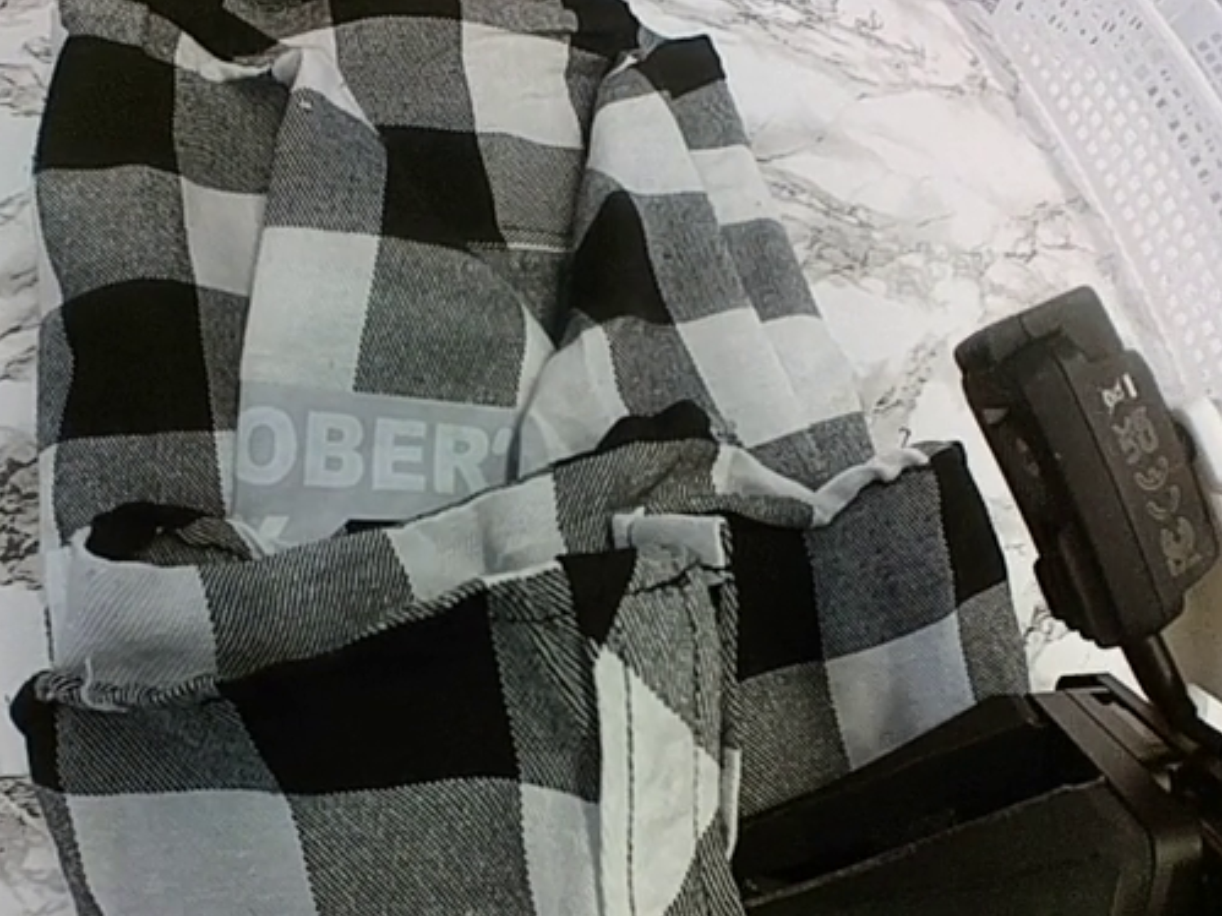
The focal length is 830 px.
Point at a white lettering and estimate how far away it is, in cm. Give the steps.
Location: (336, 466)
Edge pixels: (335, 415), (335, 488)
Size in pixels = 488 - 415 = 73 px
Actual size ≈ 1.5 cm
Distance from the camera = focal length × actual size / size in pixels = 830 × 1.5 / 73 = 17.1 cm
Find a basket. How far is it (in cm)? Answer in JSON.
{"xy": [1184, 143], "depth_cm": 29.0}
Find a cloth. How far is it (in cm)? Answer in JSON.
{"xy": [395, 434], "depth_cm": 17.5}
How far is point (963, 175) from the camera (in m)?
0.321
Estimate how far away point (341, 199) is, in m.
0.160
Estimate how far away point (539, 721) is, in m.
0.128
